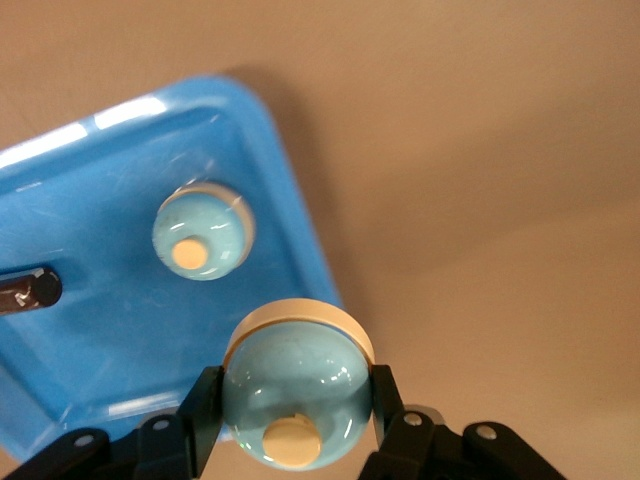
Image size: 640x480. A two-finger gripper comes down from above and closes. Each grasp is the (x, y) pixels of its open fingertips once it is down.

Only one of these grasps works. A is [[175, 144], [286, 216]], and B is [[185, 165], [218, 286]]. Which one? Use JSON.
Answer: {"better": "B", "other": "misses"}

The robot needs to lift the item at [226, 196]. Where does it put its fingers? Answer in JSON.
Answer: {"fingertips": [[150, 189], [257, 264]]}

